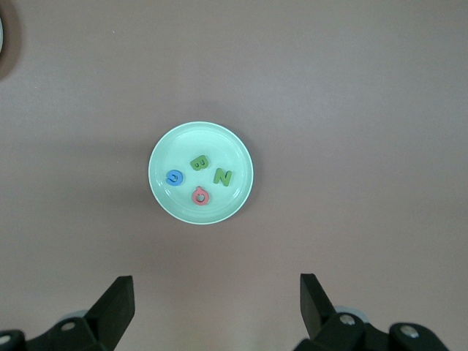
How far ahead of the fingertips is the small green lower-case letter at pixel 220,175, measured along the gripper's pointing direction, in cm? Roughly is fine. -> Looks like 39 cm.
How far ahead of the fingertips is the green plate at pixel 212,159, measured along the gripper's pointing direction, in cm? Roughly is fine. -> Looks like 40 cm.
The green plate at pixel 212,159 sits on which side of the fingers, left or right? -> Going by the photo, left.
